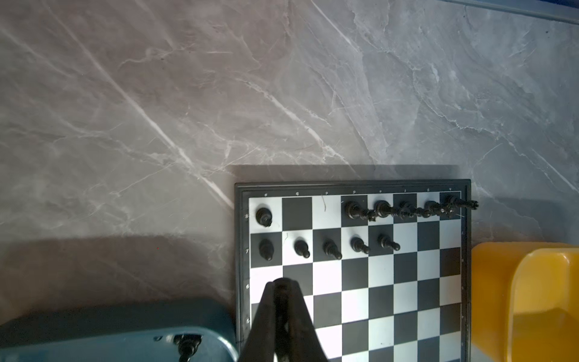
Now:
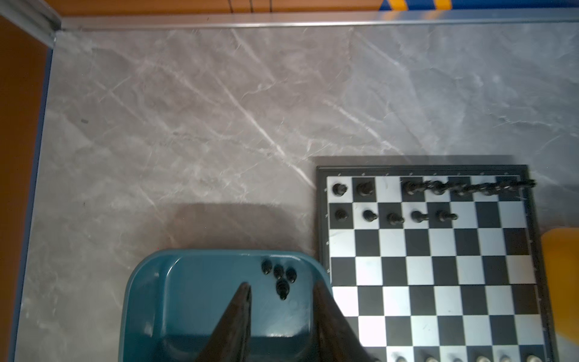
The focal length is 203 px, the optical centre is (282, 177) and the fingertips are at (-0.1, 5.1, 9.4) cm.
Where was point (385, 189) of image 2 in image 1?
[323, 212]
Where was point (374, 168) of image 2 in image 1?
[310, 185]
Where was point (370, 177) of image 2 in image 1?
[306, 197]
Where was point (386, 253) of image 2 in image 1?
[319, 290]
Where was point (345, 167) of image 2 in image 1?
[273, 185]
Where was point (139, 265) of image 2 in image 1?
out of view
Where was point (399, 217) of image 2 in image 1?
[337, 246]
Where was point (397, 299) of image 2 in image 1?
[328, 341]
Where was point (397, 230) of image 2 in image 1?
[333, 262]
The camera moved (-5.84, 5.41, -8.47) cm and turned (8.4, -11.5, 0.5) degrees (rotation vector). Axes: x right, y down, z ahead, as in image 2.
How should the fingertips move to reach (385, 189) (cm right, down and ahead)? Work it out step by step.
Same point in image 1: (323, 212)
Lens distortion: small
Corrected for the turn = (323, 212) rotated by (-8.4, 11.5, -0.5) degrees = (371, 247)
Disparity in y = 247 - 189 = 58 px
Pixels from centre = 247 - 177 = 70 px
Depth = (focal length * move down - pixels from centre * move ahead) / disparity = (203 * 5.41 - 70 * (-8.47)) / 58 = (1098.23 - (-592.9)) / 58 = 1691.13 / 58 = 29.2 cm
Right of the camera = (x - centre x) * depth / focal length = (385 - 282) * 29.2 / 203 = 14.8 cm
Down from the camera = (y - centre y) * depth / focal length = (189 - 177) * 29.2 / 203 = 1.7 cm
Offset = (right, down, depth) - fingertips = (14.8, 1.7, 29.2) - (-0.1, 5.1, 9.4) = (14.9, -3.4, 19.8) cm
Between the fingers? no
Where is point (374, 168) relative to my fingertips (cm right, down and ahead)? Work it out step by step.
Same point in image 1: (310, 185)
Lens distortion: small
Corrected for the turn = (310, 185) rotated by (-8.4, 11.5, -0.5) degrees = (354, 216)
Disparity in y = 216 - 168 = 48 px
Pixels from centre = 216 - 177 = 39 px
Depth = (focal length * move down - pixels from centre * move ahead) / disparity = (203 * 5.41 - 39 * (-8.47)) / 48 = (1098.23 - (-330.33)) / 48 = 1428.56 / 48 = 29.8 cm
Right of the camera = (x - centre x) * depth / focal length = (374 - 282) * 29.8 / 203 = 13.5 cm
Down from the camera = (y - centre y) * depth / focal length = (168 - 177) * 29.8 / 203 = -1.3 cm
Offset = (right, down, depth) - fingertips = (13.5, -1.3, 29.8) - (-0.1, 5.1, 9.4) = (13.6, -6.4, 20.4) cm
Between the fingers? no
